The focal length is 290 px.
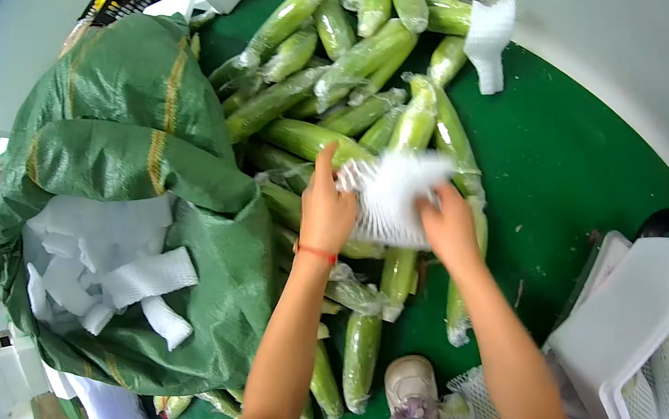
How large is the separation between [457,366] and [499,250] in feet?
0.780

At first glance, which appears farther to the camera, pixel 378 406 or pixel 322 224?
pixel 378 406

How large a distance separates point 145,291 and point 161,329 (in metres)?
0.082

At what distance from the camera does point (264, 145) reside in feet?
1.602

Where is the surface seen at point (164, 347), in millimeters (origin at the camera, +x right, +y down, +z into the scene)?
(-337, 249, 433)

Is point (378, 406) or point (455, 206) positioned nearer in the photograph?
point (455, 206)

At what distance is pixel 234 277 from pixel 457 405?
1.379 feet

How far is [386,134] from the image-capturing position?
17.75 inches

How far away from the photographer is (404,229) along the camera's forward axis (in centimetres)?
33.8

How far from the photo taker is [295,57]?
16.85 inches

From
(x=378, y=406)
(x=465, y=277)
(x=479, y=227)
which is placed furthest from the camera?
(x=378, y=406)

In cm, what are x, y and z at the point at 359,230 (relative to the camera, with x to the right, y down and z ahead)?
(3.1, 2.6, 35.4)

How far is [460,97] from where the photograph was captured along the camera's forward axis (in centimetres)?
47.2

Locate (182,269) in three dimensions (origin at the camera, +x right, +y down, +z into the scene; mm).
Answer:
(-280, 102, 464)

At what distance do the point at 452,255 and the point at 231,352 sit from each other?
36.1 centimetres

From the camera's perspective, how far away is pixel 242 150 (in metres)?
0.549

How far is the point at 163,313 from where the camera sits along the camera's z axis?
1.468 feet

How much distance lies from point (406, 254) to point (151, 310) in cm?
48.8

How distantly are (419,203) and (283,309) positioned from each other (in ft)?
0.658

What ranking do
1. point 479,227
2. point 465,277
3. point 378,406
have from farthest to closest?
point 378,406
point 479,227
point 465,277

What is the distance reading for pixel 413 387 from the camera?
406mm

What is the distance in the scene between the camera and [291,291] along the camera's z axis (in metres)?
0.307
